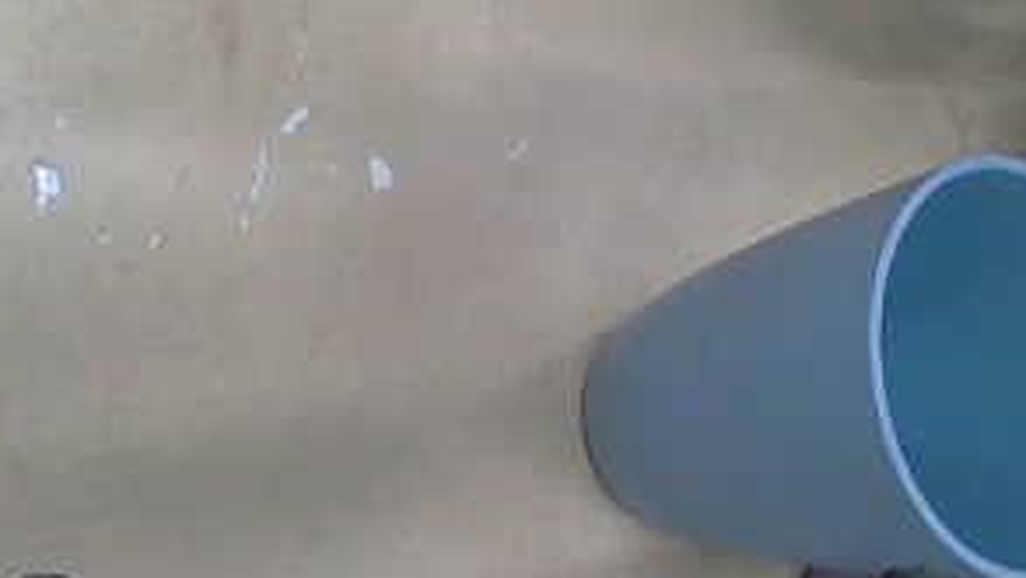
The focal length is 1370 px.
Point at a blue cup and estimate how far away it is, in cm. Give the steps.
Position in the image: (838, 422)
Opposite edges: (855, 568), (884, 191)
Apparent span = sqrt((884 - 855)^2 + (568 - 191)^2) = 378 px
Real span ≈ 7.0 cm
Depth = focal length * real span / apparent span = 1370 * 7.0 / 378 = 25.4 cm
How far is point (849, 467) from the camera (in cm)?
23.6
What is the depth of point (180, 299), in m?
0.270
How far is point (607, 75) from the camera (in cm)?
33.6
